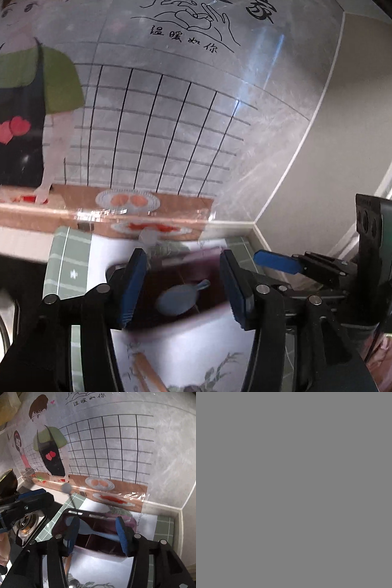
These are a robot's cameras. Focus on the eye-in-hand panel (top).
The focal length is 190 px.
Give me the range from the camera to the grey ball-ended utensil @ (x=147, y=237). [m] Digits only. 0.351
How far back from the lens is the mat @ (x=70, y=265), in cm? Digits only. 24.3
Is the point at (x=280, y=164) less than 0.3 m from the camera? no
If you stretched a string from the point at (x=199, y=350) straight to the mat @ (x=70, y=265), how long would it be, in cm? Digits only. 25.8
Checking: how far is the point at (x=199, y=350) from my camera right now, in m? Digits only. 0.219
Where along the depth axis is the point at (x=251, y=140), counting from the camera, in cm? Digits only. 30.7
